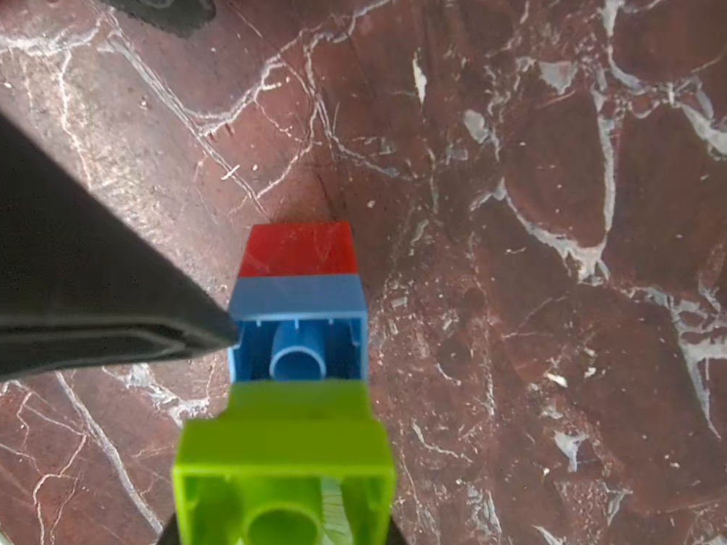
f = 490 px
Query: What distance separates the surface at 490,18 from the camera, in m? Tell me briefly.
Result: Roughly 0.183m from the viewpoint.
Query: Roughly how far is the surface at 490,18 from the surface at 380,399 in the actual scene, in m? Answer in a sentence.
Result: It comes to 0.158m.
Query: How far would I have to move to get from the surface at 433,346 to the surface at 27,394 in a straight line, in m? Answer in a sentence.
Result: That's roughly 0.200m.
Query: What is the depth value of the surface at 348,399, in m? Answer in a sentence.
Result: It's about 0.091m away.
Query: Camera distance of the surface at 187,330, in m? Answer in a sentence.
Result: The depth is 0.082m.
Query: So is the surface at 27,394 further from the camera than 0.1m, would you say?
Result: yep
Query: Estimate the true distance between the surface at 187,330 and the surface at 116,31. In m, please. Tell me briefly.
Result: About 0.141m, straight-line.
